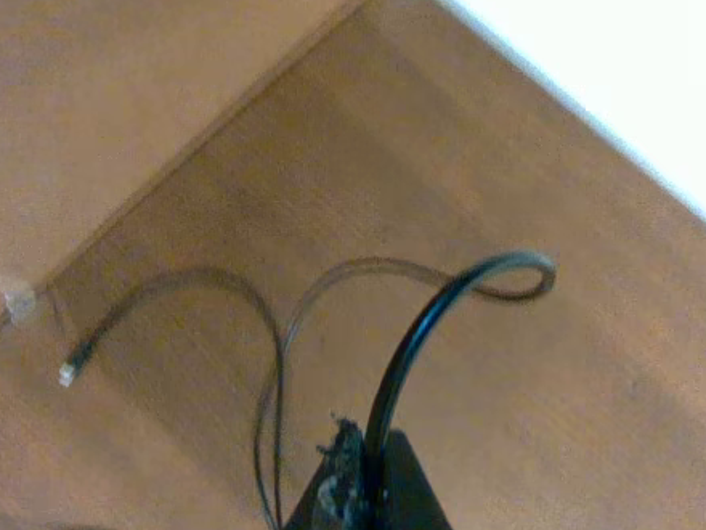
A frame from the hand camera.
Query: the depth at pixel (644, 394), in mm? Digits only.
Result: 406
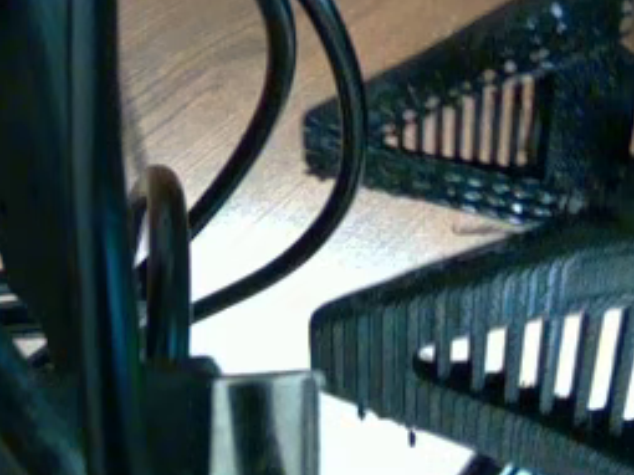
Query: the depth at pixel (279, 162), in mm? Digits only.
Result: 466
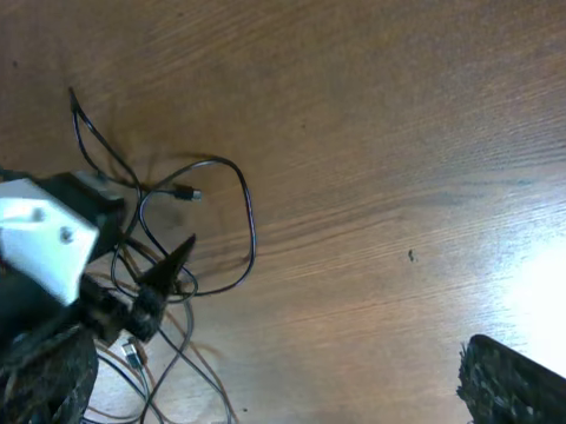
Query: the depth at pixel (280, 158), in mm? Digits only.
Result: 318
